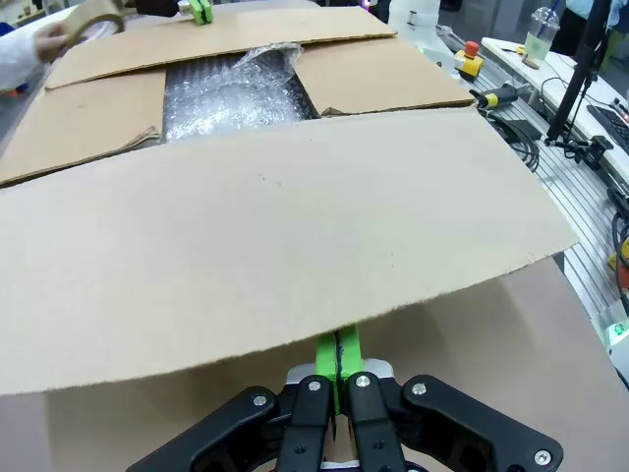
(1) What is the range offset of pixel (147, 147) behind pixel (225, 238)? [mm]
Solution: 44 mm
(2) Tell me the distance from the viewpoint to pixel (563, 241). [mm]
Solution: 165 mm
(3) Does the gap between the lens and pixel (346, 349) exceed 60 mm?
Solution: Yes
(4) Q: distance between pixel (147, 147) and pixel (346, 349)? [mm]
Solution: 162 mm
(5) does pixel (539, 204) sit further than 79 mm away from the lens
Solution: Yes
